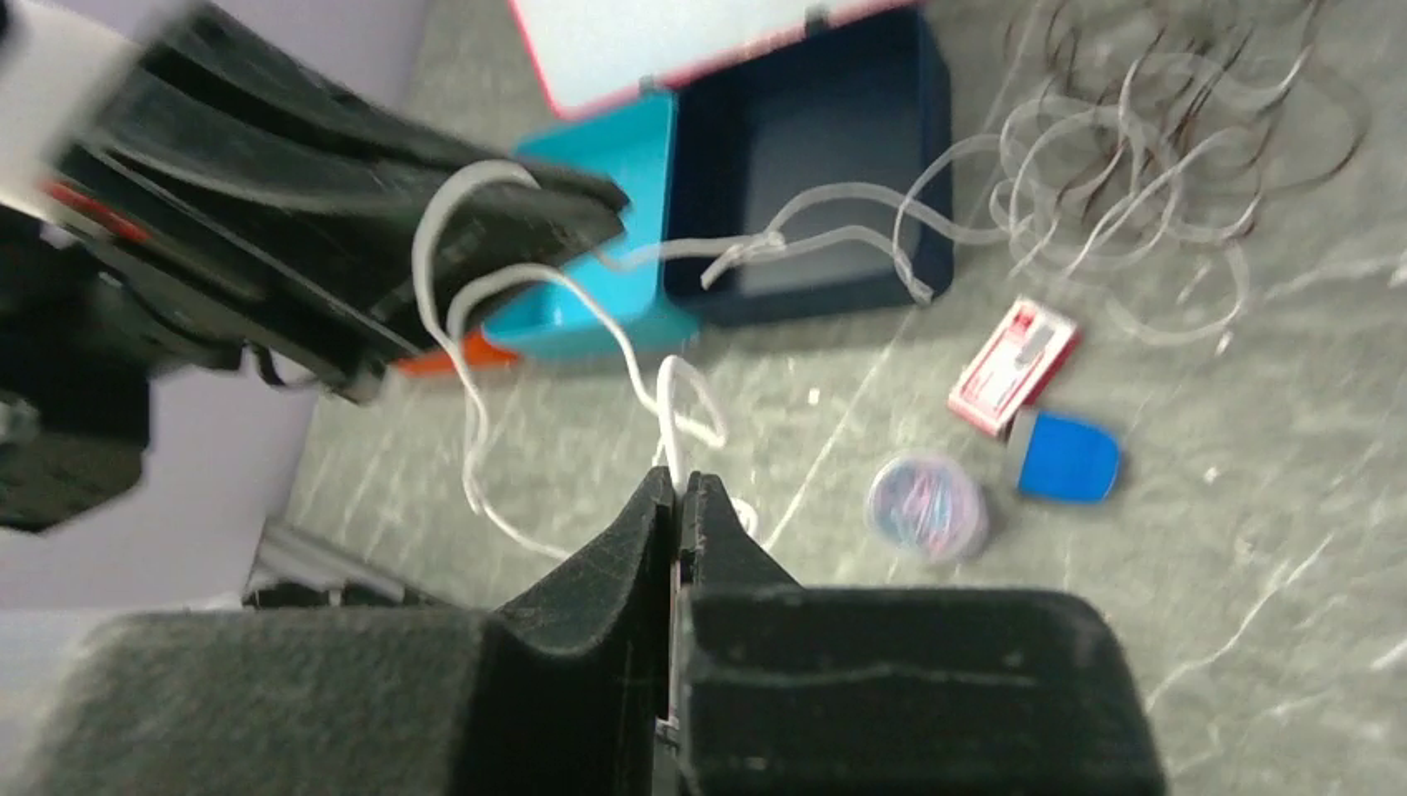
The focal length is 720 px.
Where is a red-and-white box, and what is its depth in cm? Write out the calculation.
Pixel: (1032, 340)
Opposite edges: (971, 422), (1054, 312)
Span in pixels = √((1054 − 971)² + (422 − 312)²) = 138 px
Actual span ≈ 7.5 cm
Depth = focal length × actual span ÷ span in pixels = 720 × 7.5 ÷ 138 = 39.1 cm
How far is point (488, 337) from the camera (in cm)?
58.7
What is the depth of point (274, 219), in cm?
18.3
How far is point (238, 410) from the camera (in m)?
0.770
